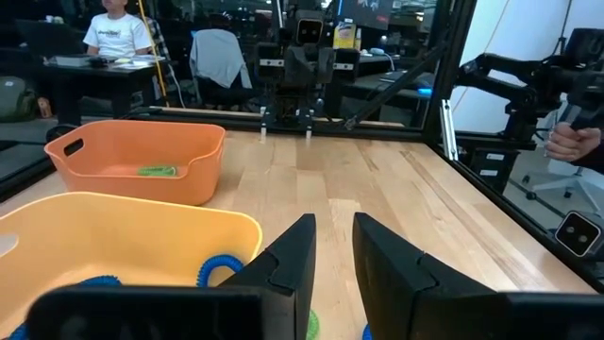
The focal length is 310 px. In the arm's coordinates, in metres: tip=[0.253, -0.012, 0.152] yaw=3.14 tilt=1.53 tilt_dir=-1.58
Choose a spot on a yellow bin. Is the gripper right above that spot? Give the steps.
Yellow bin: pixel (78, 236)
Where the gripper would land: below the image
Gap right in the image ~ -0.216 m
Gap up in the image ~ 0.150 m
Image right, in the arm's axes = (cos(yaw), sin(yaw)) = (cos(3.14), sin(3.14)) = (-1.000, 0.002)
Image up, in the arm's axes = (-sin(yaw), cos(yaw)) = (-0.002, -1.000)
Move = gap right * image right + gap up * image up = -0.216 * (-1.000, 0.002) + 0.150 * (-0.002, -1.000) = (0.216, -0.150) m
New position = tip + move = (0.253, -0.012) + (0.216, -0.150) = (0.469, -0.162) m
Distance to move = sqrt(0.216**2 + (-0.150)**2) = 0.263 m
Lined up (within 0.02 m)? 0.263 >= 0.02, so no
